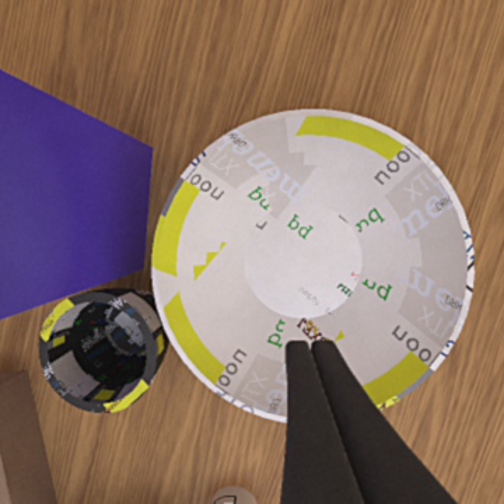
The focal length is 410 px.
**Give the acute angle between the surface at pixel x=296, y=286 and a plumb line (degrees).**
90

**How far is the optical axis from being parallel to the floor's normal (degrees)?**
7

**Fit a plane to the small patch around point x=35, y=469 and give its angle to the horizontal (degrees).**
90

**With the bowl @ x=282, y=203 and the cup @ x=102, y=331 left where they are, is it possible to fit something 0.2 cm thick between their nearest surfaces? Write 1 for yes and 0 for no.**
1

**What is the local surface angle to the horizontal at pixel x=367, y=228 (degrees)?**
47

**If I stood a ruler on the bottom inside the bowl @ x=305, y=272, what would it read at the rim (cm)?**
4.8

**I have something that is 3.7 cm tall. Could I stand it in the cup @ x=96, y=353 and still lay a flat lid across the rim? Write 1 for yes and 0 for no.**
1

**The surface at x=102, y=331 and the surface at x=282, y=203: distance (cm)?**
13.2

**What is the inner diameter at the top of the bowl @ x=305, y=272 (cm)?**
14.1

